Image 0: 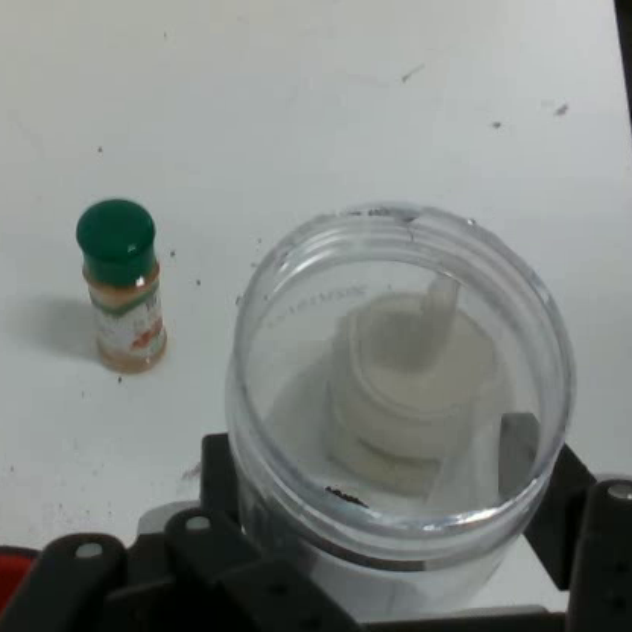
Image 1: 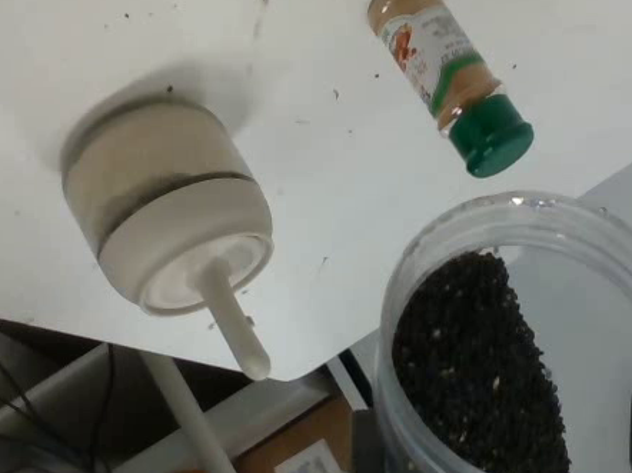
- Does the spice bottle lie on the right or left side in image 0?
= left
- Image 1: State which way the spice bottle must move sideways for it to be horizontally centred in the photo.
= left
